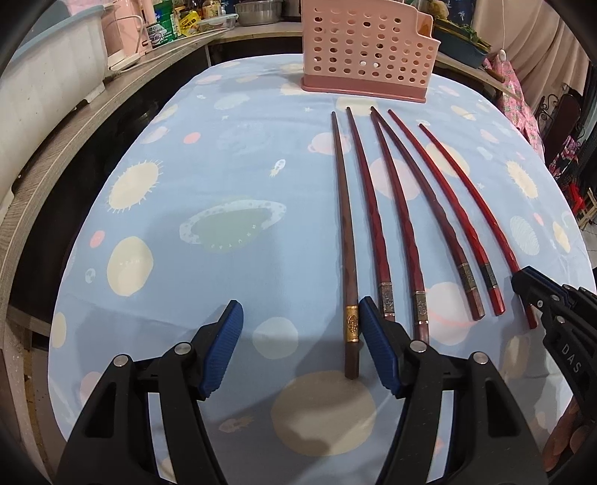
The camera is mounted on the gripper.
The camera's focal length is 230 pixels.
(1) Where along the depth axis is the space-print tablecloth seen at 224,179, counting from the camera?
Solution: Approximately 0.173 m.
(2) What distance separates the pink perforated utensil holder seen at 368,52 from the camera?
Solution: I'd say 0.204 m.
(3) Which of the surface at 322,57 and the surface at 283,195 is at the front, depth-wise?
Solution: The surface at 283,195 is nearer the lens.
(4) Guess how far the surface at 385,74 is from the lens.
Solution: 0.229 m.
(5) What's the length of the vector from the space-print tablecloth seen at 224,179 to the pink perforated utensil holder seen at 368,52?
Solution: They're about 0.238 m apart.
